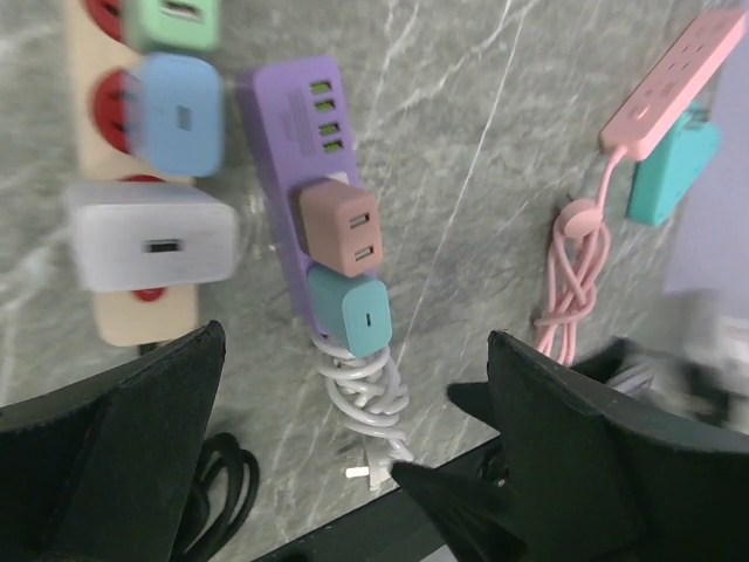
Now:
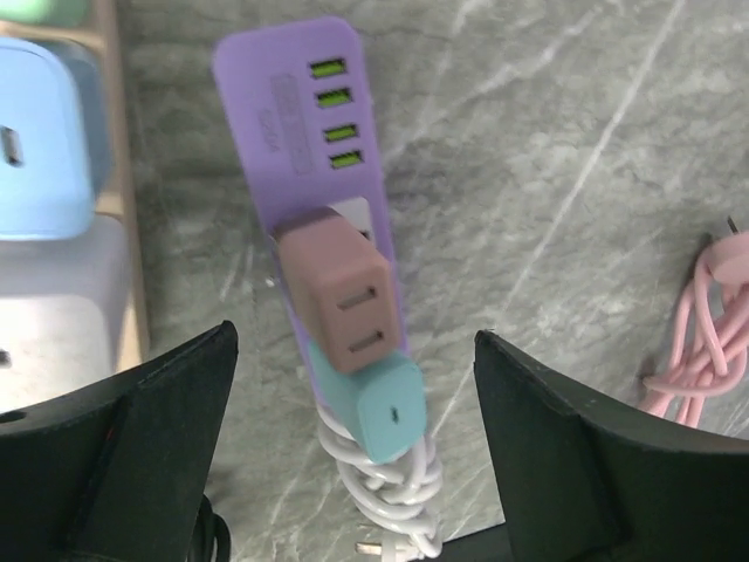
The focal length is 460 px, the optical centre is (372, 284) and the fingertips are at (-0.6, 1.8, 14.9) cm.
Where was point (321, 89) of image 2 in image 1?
[317, 100]
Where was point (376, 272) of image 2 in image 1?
[372, 202]
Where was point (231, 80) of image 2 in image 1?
[264, 93]
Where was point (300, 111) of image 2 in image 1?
[305, 114]
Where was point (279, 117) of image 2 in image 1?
[293, 117]
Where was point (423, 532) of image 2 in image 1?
[400, 438]
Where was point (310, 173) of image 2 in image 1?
[312, 155]
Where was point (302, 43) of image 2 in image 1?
[306, 71]
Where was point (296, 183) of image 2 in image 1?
[303, 161]
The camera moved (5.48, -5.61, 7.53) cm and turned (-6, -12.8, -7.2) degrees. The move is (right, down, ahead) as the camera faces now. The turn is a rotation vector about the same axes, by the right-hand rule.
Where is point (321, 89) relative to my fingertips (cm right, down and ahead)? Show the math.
Match in image 1: (317, 100)
Lens distortion: small
With the camera's turn undone = (317, 100) rotated by (6, 12.8, 7.2) degrees = (448, 41)
Parallax in x = 448 - 321 = 127 px
Pixels from centre = 448 - 372 = 76 px
Depth = (focal length * move right - pixels from centre * move ahead) / parallax = (460 * 5.48 - 76 * 7.53) / 127 = (2520.8 - 572.28) / 127 = 1948.52 / 127 = 15.3 cm
Right of the camera = (x - centre x) * depth / focal length = (321 - 372) * 15.3 / 460 = -1.7 cm
Down from the camera = (y - centre y) * depth / focal length = (89 - 284) * 15.3 / 460 = -6.5 cm
From the fingertips = (right, down, depth) - fingertips = (-1.7, -6.5, 15.3) - (-0.6, 1.8, 14.9) = (-1.1, -8.3, 0.4) cm
Would the fingertips close on that exact spot? no
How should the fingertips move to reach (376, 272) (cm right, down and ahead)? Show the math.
Match in image 1: (372, 202)
Lens distortion: small
With the camera's turn undone = (372, 202) rotated by (6, 12.8, 7.2) degrees = (492, 155)
Parallax in y = 155 - 272 = -117 px
Pixels from centre = 155 - 284 = -129 px
Depth = (focal length * move down - pixels from centre * move ahead) / parallax = (460 * (-5.61) - (-129) * 7.53) / (-117) = (-2580.6 - (-971.37)) / (-117) = -1609.23 / (-117) = 13.8 cm
Right of the camera = (x - centre x) * depth / focal length = (376 - 372) * 13.8 / 460 = 0.1 cm
Down from the camera = (y - centre y) * depth / focal length = (272 - 284) * 13.8 / 460 = -0.4 cm
From the fingertips = (right, down, depth) - fingertips = (0.1, -0.4, 13.8) - (-0.6, 1.8, 14.9) = (0.7, -2.2, -1.1) cm
Would the fingertips close on that exact spot? no
